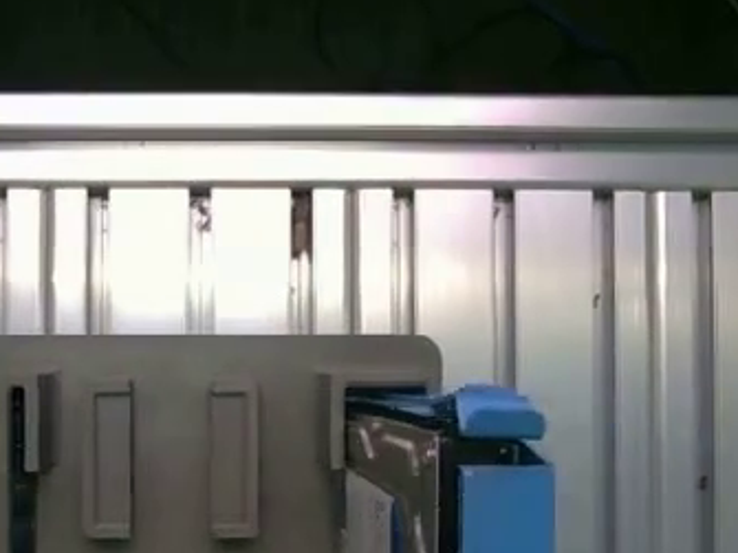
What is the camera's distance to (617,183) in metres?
0.36

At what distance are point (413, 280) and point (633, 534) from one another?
0.432 ft

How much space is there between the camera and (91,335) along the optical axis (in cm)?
32.0

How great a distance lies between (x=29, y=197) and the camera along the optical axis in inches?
12.96

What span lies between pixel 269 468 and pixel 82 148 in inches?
5.65

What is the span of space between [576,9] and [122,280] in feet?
3.50

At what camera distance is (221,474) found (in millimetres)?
313

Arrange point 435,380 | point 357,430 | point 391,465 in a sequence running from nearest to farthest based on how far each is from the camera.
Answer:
1. point 391,465
2. point 357,430
3. point 435,380

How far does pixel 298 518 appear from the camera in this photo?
321mm

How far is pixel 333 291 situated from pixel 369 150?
57 millimetres

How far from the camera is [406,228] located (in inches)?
13.94

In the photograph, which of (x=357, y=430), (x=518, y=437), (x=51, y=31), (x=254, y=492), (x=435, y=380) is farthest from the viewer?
(x=51, y=31)

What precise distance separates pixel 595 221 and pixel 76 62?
96.9cm

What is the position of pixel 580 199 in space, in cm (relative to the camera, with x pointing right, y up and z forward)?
(8.2, 2.9, 36.2)

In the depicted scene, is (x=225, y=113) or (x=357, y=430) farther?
(x=225, y=113)

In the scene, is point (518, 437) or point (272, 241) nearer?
point (518, 437)

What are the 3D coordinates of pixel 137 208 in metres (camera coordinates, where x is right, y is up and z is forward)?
(-0.090, 0.027, 0.335)

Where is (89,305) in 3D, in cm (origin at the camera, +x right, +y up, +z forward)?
(-10.8, -1.1, 32.9)

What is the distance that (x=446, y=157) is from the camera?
1.168 feet

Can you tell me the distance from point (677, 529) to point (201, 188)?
23.0 centimetres

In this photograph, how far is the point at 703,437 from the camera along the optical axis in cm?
36.2

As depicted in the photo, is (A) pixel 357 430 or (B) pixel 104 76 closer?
(A) pixel 357 430

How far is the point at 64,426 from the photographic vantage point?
311mm
